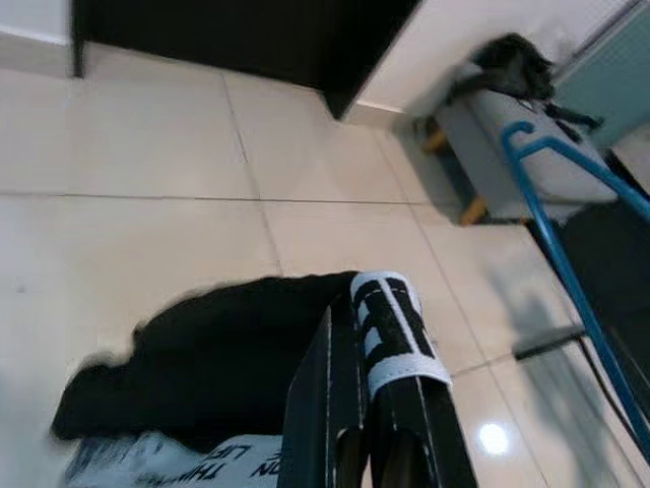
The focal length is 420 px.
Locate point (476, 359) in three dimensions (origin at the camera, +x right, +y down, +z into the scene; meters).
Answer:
(0.408, 0.320, 1.138)

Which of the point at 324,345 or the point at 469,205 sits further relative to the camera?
the point at 469,205

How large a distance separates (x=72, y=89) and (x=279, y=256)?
615 millimetres

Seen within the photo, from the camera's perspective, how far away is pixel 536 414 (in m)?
1.142

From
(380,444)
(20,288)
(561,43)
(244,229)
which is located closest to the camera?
(380,444)

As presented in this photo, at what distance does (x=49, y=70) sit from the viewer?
0.932m

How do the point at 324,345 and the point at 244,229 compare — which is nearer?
the point at 324,345

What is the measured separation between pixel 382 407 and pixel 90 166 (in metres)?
0.990

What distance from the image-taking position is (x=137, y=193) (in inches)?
35.50

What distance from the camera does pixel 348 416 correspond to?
6.6 centimetres

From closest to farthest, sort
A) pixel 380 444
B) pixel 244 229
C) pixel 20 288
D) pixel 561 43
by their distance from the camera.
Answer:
pixel 380 444 < pixel 20 288 < pixel 244 229 < pixel 561 43

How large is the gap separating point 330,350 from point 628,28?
6.099ft

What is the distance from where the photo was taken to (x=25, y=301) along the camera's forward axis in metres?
0.728

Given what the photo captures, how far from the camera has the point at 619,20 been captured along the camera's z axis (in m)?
1.385

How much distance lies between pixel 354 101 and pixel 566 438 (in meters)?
1.162

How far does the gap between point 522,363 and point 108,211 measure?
1.177m

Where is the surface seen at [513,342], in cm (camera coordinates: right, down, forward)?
(56.1, 30.2, 125.6)

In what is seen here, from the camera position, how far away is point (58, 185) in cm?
84.8

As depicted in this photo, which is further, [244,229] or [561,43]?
[561,43]

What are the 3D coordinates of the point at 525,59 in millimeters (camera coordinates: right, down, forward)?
(601, -559, 1258)

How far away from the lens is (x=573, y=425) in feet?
3.928

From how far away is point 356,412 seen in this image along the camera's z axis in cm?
6.7
